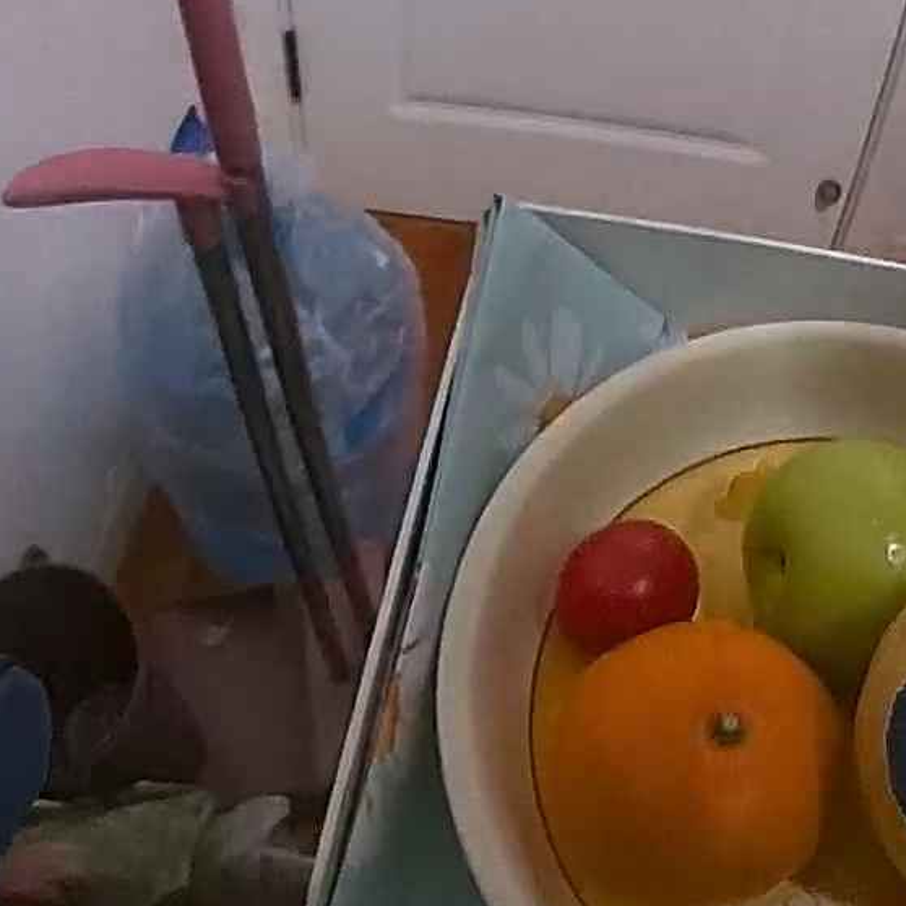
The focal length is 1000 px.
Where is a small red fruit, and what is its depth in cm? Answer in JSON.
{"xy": [629, 578], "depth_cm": 20.4}
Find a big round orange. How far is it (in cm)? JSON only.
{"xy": [702, 754], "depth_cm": 16.3}
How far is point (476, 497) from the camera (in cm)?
21.5
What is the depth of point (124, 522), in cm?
106.1
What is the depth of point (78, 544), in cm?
98.9
